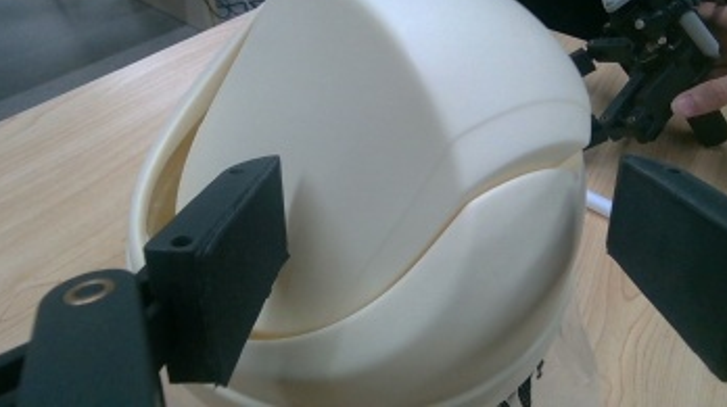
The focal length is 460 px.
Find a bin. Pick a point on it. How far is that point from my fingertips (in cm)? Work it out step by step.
Where the fingertips would meet: pixel (440, 186), depth ≈ 11.4 cm
Bin: pixel (397, 138), depth ≈ 9.8 cm
Forward = object depth − fingertip depth = 9.8 − 11.4 = -1.6 cm
Right of the fingertips ≈ -1.0 cm
Down from the fingertips ≈ -1.1 cm
Total distance = √(forward² + right² + down²) = √((-1.6)² + (-1.0)² + (-1.1)²) = 2.2 cm
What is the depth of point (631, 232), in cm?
9.3
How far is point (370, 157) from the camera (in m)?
0.102
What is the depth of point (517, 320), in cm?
10.1
